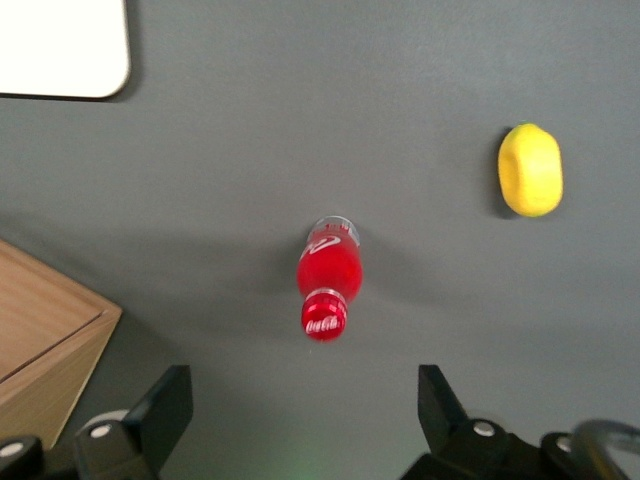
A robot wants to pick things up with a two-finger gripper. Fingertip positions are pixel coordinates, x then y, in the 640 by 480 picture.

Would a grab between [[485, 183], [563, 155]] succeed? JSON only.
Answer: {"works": true}

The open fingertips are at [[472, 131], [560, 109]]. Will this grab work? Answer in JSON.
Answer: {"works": false, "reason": "slips"}

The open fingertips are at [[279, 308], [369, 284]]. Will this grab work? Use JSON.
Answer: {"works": true}

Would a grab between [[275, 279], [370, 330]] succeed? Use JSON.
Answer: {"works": true}

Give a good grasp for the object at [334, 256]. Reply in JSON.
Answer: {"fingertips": [[292, 278], [365, 306]]}

